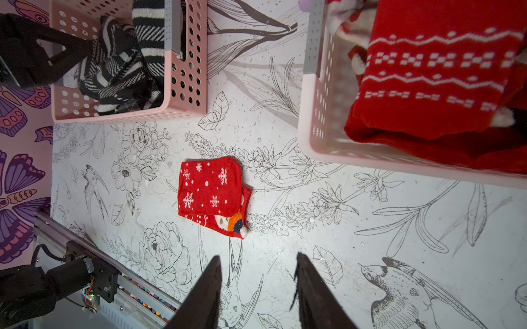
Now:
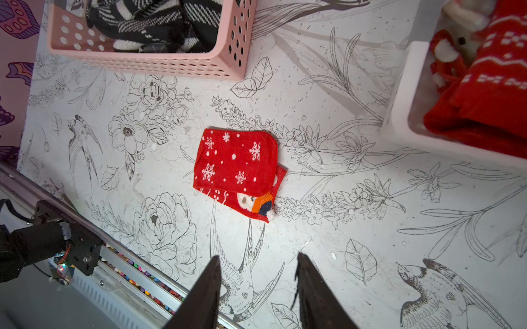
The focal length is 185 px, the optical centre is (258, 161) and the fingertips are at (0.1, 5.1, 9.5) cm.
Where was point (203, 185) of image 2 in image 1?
[186, 212]
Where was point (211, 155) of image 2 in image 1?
[189, 185]
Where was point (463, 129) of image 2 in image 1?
[377, 136]
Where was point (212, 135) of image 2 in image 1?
[187, 167]
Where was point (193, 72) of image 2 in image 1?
[162, 117]
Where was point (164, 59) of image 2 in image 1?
[131, 116]
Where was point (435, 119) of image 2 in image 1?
[352, 131]
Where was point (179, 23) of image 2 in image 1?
[142, 82]
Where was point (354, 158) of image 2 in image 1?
[306, 170]
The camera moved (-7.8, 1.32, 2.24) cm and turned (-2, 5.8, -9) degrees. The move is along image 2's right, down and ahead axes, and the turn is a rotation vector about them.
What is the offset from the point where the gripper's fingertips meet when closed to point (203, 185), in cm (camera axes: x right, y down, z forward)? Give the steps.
In image 1: (186, 212)
Lens distortion: small
Without the rotation = (186, 212) rotated by (2, -5.8, 9) degrees = (157, 194)
Disparity in x = 157 − 203 = -46 px
Pixels from centre = 157 − 258 = -101 px
Depth = (focal length × move right − pixels from centre × move ahead) ÷ disparity = (185 × (-7.8) − (-101) × 2.24) ÷ (-46) = (-1443 − (-226.24)) ÷ (-46) = -1216.76 ÷ (-46) = 26.5 cm
Right of the camera ≈ -7.9 cm
Down from the camera ≈ 3.2 cm
From the fingertips = (right, down, depth) − fingertips = (-7.9, 3.2, 26.5) − (0.1, 5.1, 9.5) = (-8.0, -1.9, 17.0) cm
Is that point where the fingertips would close? no
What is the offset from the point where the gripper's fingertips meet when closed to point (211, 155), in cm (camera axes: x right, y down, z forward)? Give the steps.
In image 1: (189, 185)
Lens distortion: small
Without the rotation = (189, 185) rotated by (2, -5.8, 9) degrees = (164, 166)
Disparity in x = 164 − 211 = -47 px
Pixels from centre = 164 − 258 = -94 px
Depth = (focal length × move right − pixels from centre × move ahead) ÷ disparity = (185 × (-7.8) − (-94) × 2.24) ÷ (-47) = (-1443 − (-210.56)) ÷ (-47) = -1232.44 ÷ (-47) = 26.2 cm
Right of the camera ≈ -6.7 cm
Down from the camera ≈ -0.7 cm
From the fingertips = (right, down, depth) − fingertips = (-6.7, -0.7, 26.2) − (0.1, 5.1, 9.5) = (-6.8, -5.8, 16.7) cm
Is that point where the fingertips would close? no
